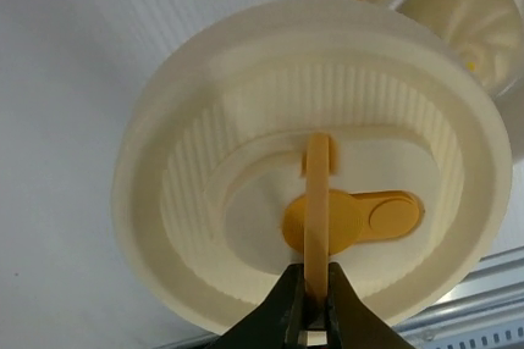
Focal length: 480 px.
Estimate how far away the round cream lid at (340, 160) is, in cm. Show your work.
Real size ≈ 11.0 cm
Opposite edges: (115, 173), (509, 151)
Size in pixels = sqrt((509 - 115)^2 + (173 - 151)^2) = 395 px
Distance = focal length * real size / size in pixels = 480 * 11.0 / 395 = 13.4 cm
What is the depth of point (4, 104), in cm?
25.7
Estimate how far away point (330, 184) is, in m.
0.135
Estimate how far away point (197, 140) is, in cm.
12.7
